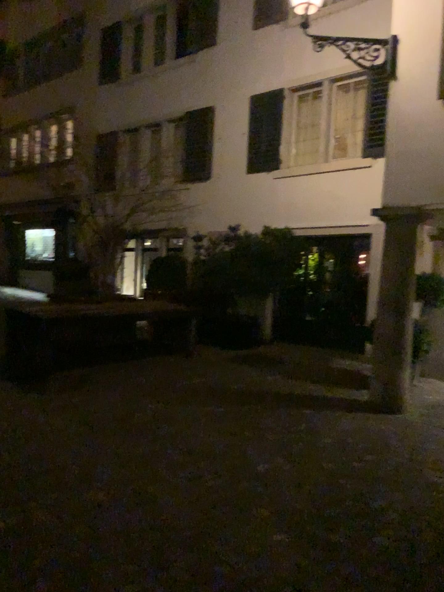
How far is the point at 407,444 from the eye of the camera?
14.3ft

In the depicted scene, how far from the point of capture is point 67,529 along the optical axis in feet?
8.65

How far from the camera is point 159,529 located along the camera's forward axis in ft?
8.92

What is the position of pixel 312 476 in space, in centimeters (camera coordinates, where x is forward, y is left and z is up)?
(358, -67, -137)

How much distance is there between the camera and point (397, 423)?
498 centimetres

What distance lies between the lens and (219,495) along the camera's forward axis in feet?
10.6

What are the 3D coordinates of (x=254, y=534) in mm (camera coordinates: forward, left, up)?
(2779, -190, -1393)

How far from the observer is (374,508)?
314 cm

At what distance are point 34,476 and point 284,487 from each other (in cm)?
168

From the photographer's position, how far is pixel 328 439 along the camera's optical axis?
436cm

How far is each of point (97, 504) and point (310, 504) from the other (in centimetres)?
134

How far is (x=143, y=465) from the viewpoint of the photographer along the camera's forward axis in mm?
3578

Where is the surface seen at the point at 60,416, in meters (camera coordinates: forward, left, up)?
(4.42, 1.46, -1.15)

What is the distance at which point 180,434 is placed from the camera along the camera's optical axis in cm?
424
